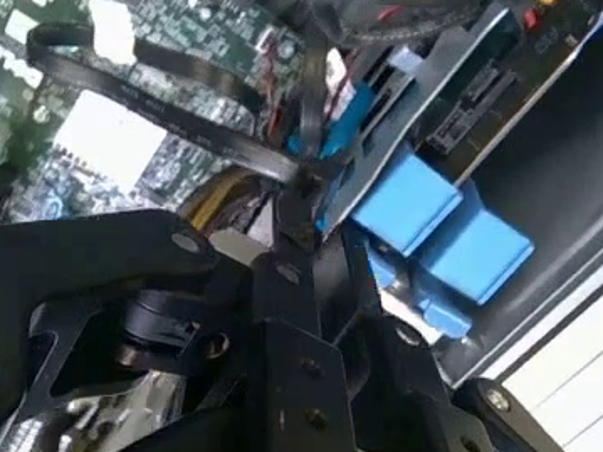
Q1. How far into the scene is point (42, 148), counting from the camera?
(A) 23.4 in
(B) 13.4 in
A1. B

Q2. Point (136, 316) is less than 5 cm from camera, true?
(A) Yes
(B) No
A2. B

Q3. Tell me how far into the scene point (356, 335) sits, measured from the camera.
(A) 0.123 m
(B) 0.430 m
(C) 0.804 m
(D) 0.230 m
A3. A

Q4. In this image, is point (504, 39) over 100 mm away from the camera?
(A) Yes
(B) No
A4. A

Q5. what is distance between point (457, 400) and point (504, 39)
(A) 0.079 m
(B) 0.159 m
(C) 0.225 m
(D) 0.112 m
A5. D

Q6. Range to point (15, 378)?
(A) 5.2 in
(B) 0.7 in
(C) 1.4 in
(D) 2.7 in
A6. D

